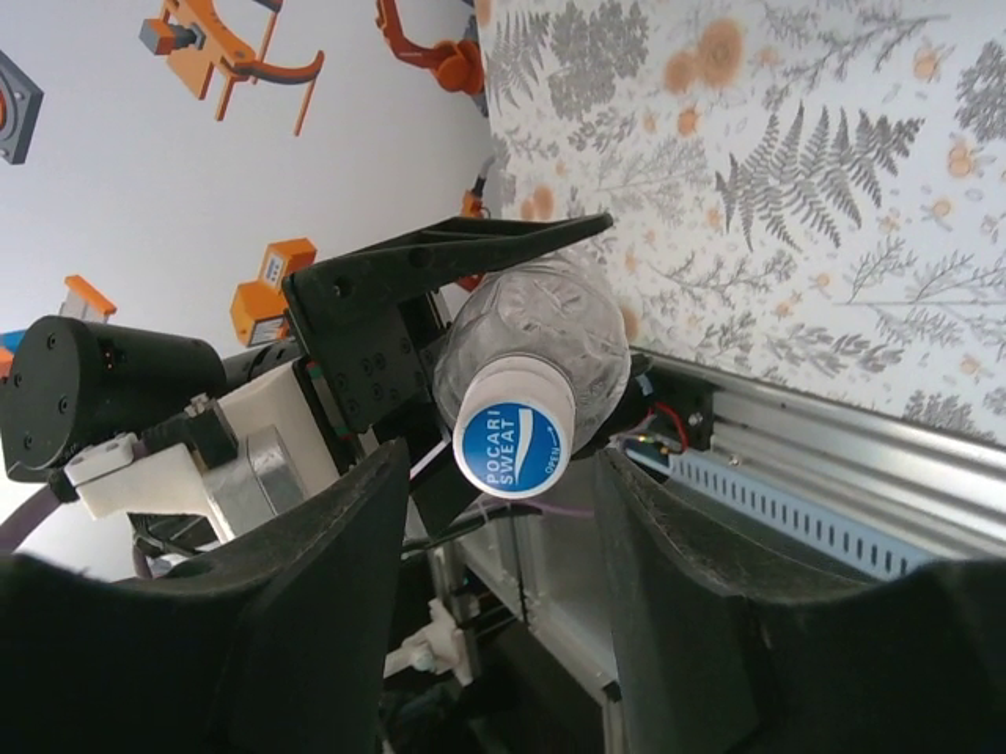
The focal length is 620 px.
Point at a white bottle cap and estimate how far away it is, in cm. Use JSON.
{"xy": [514, 424], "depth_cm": 14.8}
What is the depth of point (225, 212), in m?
0.711
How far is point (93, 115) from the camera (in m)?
0.632
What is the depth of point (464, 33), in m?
0.805
